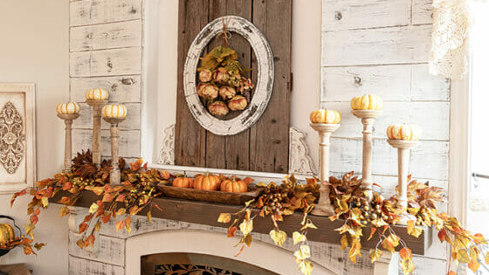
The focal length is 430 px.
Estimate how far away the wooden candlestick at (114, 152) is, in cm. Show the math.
Edge pixels: (112, 119), (117, 185)
Actual span ≈ 33.5 cm
Apparent span = sqrt((117 - 112)^2 + (185 - 119)^2) = 66 px
Depth = focal length * actual span / apparent span = 430 * 33.5 / 66 = 218.3 cm
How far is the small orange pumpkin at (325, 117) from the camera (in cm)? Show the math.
Edge pixels: (309, 116), (341, 116)
Actual span ≈ 11.8 cm
Apparent span = 341 - 309 = 32 px
Depth = focal length * actual span / apparent span = 430 * 11.8 / 32 = 158.6 cm
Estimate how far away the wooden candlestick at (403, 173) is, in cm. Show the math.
Edge pixels: (411, 140), (400, 206)
Actual span ≈ 23.6 cm
Apparent span = sqrt((411 - 400)^2 + (206 - 140)^2) = 67 px
Depth = focal length * actual span / apparent span = 430 * 23.6 / 67 = 151.5 cm
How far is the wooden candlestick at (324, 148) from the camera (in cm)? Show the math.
Edge pixels: (324, 123), (324, 216)
Actual span ≈ 34.8 cm
Apparent span = 216 - 123 = 93 px
Depth = focal length * actual span / apparent span = 430 * 34.8 / 93 = 160.9 cm
